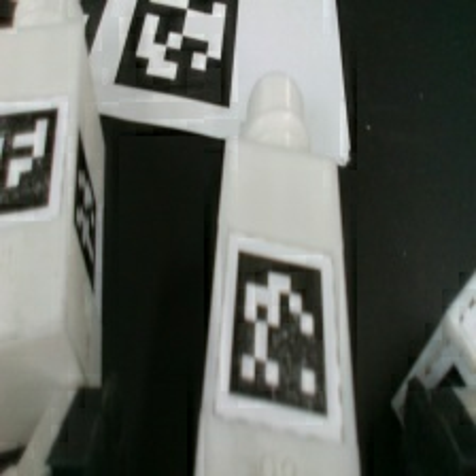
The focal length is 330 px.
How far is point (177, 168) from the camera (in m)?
0.125
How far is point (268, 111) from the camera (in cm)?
10.2
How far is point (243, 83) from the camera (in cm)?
14.6
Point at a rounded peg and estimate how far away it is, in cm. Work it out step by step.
Pixel: (277, 103)
Opposite edges: (250, 104), (302, 115)
Span in the image = sqrt((302 - 250)^2 + (115 - 104)^2) = 53 px
True span ≈ 1.6 cm
Depth = focal length * true span / span in the image = 330 * 1.6 / 53 = 10.0 cm
